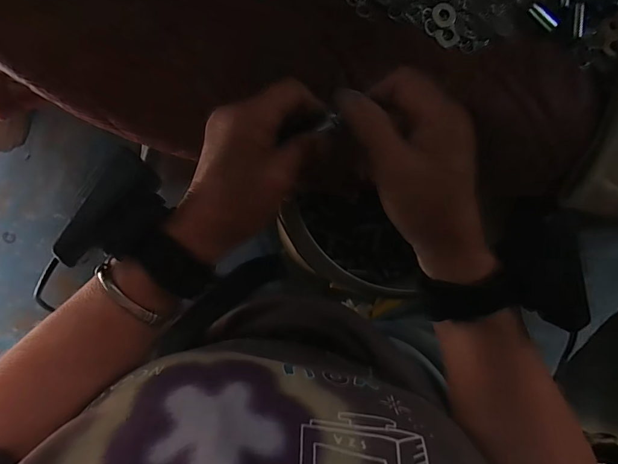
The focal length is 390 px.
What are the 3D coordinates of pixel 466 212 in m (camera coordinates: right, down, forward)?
(0.091, -0.011, 0.226)

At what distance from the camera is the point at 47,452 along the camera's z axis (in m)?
0.17

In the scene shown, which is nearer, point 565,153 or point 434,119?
point 434,119

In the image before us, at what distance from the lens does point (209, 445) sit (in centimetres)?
17.3

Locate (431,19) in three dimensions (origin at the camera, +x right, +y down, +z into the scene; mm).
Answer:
(108, -187, 347)

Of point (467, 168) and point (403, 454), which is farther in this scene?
point (467, 168)

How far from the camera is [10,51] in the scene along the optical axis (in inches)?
11.03

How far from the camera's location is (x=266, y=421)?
19.4cm

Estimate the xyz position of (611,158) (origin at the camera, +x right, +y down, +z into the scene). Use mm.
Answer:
(274, -66, 360)

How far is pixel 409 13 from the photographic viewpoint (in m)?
0.34

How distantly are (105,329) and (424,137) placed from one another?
0.22 metres

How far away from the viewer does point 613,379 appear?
3.247ft

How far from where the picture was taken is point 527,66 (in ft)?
1.21

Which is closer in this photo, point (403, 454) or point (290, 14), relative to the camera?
point (403, 454)

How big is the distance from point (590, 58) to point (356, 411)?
391mm

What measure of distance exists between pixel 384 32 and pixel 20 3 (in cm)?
28.1

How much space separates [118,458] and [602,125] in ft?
1.47

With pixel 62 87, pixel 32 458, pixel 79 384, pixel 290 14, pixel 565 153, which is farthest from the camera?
pixel 565 153

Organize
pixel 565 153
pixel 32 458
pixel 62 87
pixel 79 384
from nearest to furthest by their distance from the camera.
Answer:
1. pixel 32 458
2. pixel 79 384
3. pixel 62 87
4. pixel 565 153

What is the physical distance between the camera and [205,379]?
207 mm

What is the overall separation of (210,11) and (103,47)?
0.09 metres

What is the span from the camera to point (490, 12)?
360 mm

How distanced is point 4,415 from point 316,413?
0.18 metres
